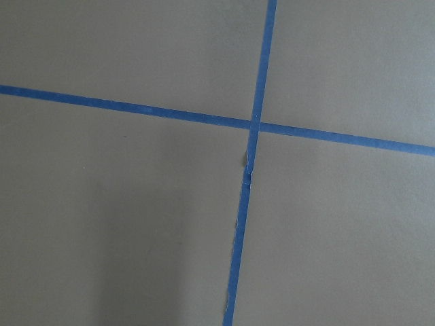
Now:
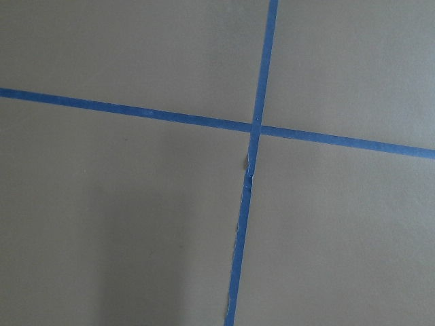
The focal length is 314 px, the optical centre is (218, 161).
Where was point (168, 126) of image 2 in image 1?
[168, 123]
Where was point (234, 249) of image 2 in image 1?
[233, 246]
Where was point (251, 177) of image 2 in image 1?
[250, 174]
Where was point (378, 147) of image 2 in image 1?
[377, 143]
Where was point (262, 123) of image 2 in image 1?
[261, 120]
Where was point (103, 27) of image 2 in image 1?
[102, 24]
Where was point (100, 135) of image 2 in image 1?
[100, 132]
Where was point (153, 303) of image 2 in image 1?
[152, 300]
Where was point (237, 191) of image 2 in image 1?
[236, 187]
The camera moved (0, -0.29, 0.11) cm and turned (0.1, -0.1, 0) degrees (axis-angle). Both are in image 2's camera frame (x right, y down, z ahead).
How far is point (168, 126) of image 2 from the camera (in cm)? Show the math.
Same point in image 1: (168, 123)
Lens distortion: small
Corrected for the turn = (168, 123) rotated by (-0.1, 0.1, 0) degrees = (169, 124)
Disparity in y = 124 − 126 = -2 px, too small to triangulate
Estimated depth ≈ 34.8 cm
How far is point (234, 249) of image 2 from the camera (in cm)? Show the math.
Same point in image 1: (233, 246)
Lens distortion: small
Corrected for the turn = (233, 246) rotated by (-0.1, 0.1, 0) degrees = (234, 247)
Disparity in y = 247 − 249 = -2 px, too small to triangulate
Estimated depth ≈ 33.9 cm
